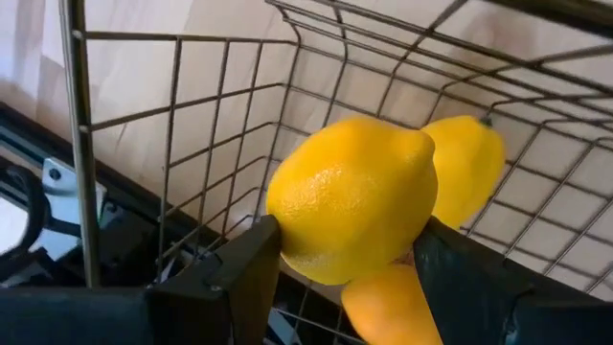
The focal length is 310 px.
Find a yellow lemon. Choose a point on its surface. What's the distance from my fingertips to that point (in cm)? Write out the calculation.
Where the fingertips would meet: pixel (338, 230), depth: about 11.0 cm
Yellow lemon: pixel (351, 188), depth: about 8.2 cm
Ahead = object depth - fingertip depth = 8.2 - 11.0 = -2.8 cm
Right of the fingertips: about 0.1 cm
Down from the fingertips: about -1.6 cm
Total distance = sqrt(ahead^2 + right^2 + down^2) = sqrt((-2.8)^2 + 0.1^2 + (-1.6)^2) = 3.2 cm
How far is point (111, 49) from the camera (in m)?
0.21
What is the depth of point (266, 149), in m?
0.21
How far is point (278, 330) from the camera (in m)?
0.24
